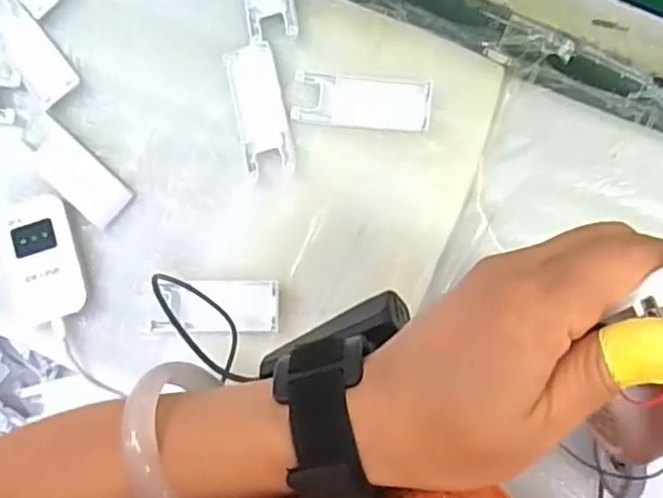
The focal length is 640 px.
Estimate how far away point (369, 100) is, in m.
0.495
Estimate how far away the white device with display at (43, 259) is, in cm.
52.0
